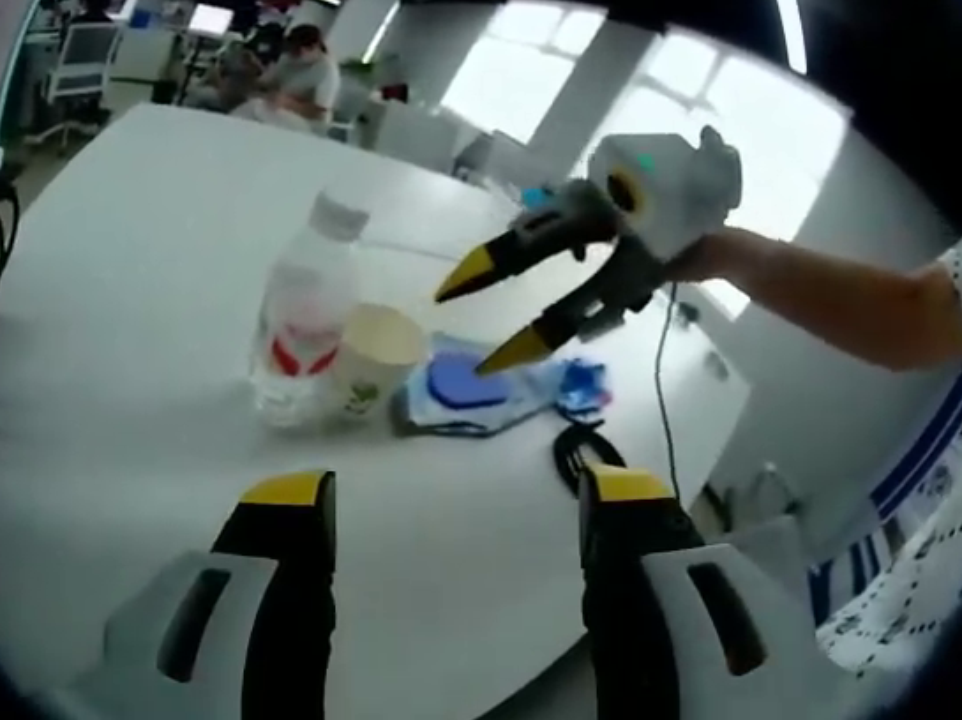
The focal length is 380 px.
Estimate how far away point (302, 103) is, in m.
1.777
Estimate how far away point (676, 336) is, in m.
1.175
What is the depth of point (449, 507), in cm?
27.2
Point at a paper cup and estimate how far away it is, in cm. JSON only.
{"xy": [385, 341], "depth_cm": 27.0}
